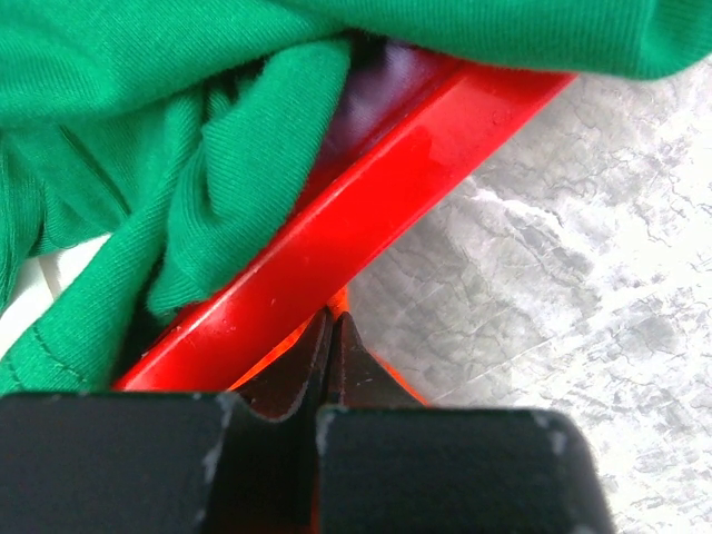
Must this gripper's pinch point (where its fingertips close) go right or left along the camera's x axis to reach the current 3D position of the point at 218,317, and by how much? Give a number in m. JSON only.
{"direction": "left", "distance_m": 0.017}

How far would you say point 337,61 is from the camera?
7.7 centimetres

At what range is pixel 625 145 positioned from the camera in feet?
0.487

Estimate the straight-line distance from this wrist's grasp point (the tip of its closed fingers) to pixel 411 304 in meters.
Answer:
0.027

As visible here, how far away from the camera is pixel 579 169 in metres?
0.149

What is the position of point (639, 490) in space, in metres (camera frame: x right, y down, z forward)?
(0.114, 0.088, 0.173)

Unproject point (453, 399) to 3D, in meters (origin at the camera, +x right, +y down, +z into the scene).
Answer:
(0.037, 0.048, 0.162)

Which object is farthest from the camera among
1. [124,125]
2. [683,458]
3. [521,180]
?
[683,458]

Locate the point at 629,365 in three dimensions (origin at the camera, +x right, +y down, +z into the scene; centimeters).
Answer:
(10.4, 3.6, 16.3)

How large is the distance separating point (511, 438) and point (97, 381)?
0.211 feet

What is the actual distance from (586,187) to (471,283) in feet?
0.170

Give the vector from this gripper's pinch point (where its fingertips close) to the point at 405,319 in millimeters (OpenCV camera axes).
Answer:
(24, 0, 6)

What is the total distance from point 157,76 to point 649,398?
7.58 inches

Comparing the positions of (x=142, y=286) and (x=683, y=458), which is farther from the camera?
(x=683, y=458)

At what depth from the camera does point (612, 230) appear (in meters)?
0.154

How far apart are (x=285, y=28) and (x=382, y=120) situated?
0.112 ft

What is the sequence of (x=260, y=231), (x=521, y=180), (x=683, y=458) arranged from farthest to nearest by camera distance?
(x=683, y=458), (x=521, y=180), (x=260, y=231)

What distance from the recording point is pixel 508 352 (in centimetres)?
16.0

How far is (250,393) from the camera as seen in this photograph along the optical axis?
79 millimetres

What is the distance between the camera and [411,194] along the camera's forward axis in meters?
0.072

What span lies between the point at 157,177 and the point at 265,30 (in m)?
0.035

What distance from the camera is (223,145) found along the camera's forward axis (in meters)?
0.067

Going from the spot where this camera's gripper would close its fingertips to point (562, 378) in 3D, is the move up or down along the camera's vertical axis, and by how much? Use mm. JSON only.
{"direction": "down", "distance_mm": 23}

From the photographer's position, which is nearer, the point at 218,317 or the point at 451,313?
the point at 218,317

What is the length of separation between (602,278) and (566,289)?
0.045ft

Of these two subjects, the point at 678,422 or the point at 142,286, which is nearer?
the point at 142,286

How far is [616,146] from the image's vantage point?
5.84 inches
